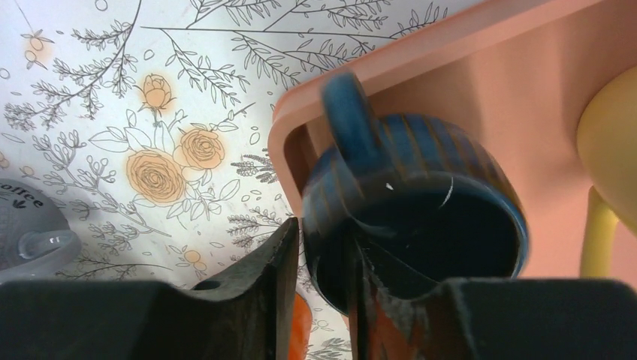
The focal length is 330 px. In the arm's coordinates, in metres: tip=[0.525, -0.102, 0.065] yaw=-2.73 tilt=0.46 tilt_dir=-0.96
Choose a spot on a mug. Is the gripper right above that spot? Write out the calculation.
Mug: at (408, 191)
Where the gripper would land: (319, 223)
Error right in the image ~ 0.031 m
Error up in the image ~ 0.034 m
Image right, in the arm's axes = (cos(yaw), sin(yaw)) = (cos(-2.73), sin(-2.73)) = (-0.916, -0.400)
Image up, in the arm's axes = (-sin(yaw), cos(yaw)) = (0.400, -0.916)
Move = error right * image right + error up * image up = 0.031 * (-0.916, -0.400) + 0.034 * (0.400, -0.916) = (-0.015, -0.044) m
Goal = tip + move = (0.525, -0.102) + (-0.015, -0.044) = (0.510, -0.146) m
Distance to move = sqrt((-0.015)**2 + (-0.044)**2) = 0.046 m
Lined up (within 0.02 m)? 0.046 >= 0.02, so no
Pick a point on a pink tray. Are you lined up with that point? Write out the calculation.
Pink tray: at (502, 70)
Where the gripper would land: (319, 223)
Error right in the image ~ 0.079 m
Error up in the image ~ 0.064 m
Image right, in the arm's axes = (cos(yaw), sin(yaw)) = (cos(-2.73), sin(-2.73)) = (-0.916, -0.400)
Image up, in the arm's axes = (-sin(yaw), cos(yaw)) = (0.400, -0.916)
Move = error right * image right + error up * image up = 0.079 * (-0.916, -0.400) + 0.064 * (0.400, -0.916) = (-0.047, -0.090) m
Goal = tip + move = (0.525, -0.102) + (-0.047, -0.090) = (0.478, -0.192) m
Distance to move = sqrt((-0.047)**2 + (-0.090)**2) = 0.102 m
Lined up (within 0.02 m)? 0.102 >= 0.02, so no
